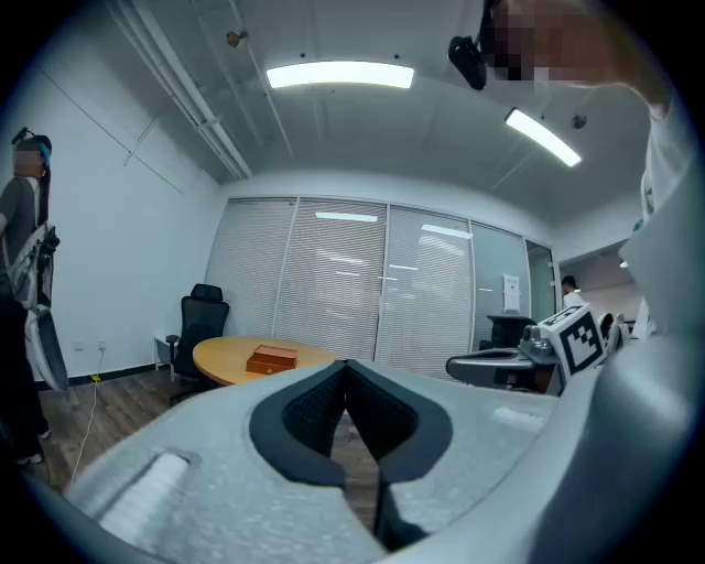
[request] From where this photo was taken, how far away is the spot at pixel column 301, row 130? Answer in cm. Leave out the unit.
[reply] 199.2
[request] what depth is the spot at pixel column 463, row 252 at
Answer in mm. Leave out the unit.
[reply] 1766
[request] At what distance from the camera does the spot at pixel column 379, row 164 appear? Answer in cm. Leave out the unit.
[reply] 197.6
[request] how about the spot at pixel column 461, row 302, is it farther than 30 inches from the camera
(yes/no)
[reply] Yes
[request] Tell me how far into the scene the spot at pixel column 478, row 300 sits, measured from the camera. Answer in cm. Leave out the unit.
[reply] 166.3
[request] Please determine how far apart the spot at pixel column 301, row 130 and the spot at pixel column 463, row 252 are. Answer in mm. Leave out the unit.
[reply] 2901
